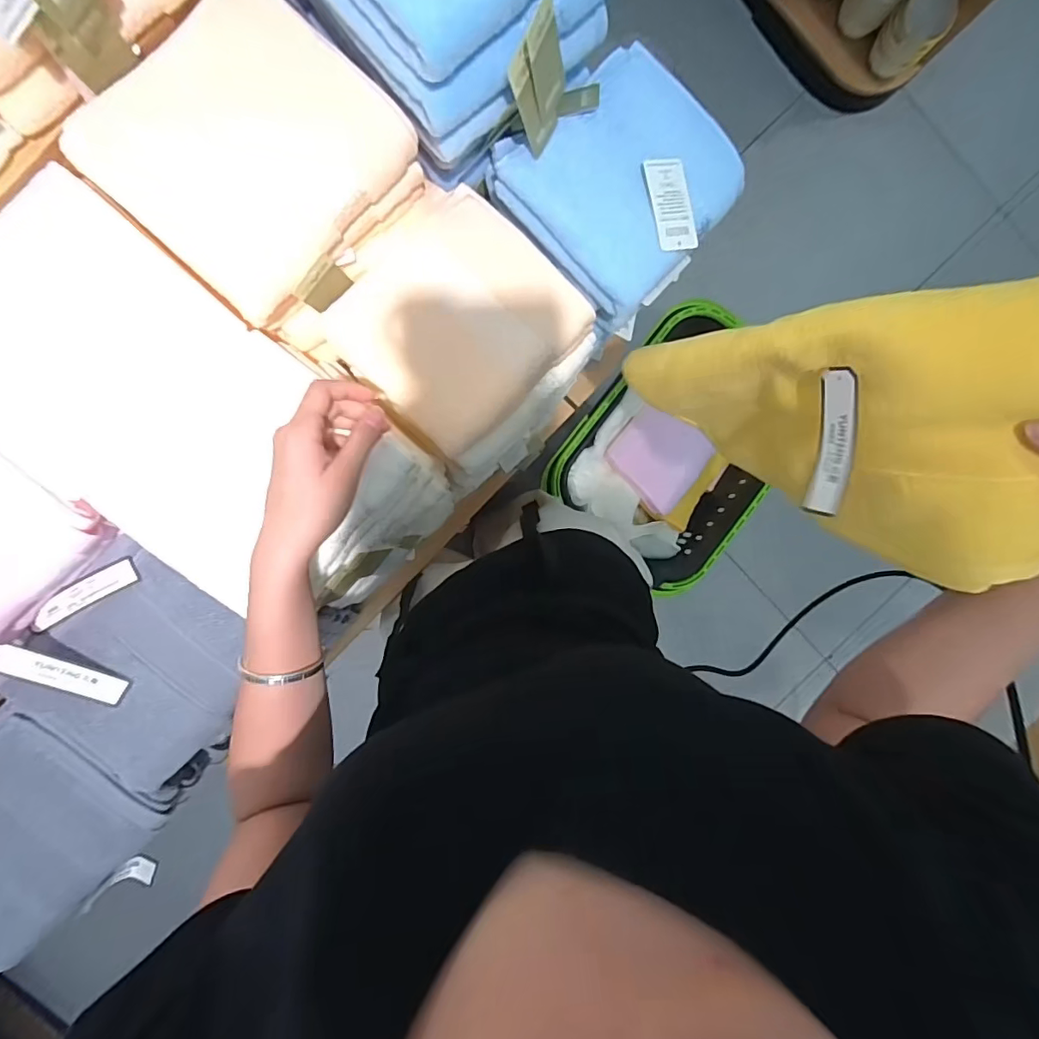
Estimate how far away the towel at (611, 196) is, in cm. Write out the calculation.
Endpoints: (544, 251), (704, 107)
Real span ≈ 18.9 cm
Apparent span = √((704 - 544)² + (251 - 107)²) = 215 px
Focal length ≈ 510 px
Depth = focal length · real span / apparent span = 510 · 18.9 / 215 = 44.8 cm
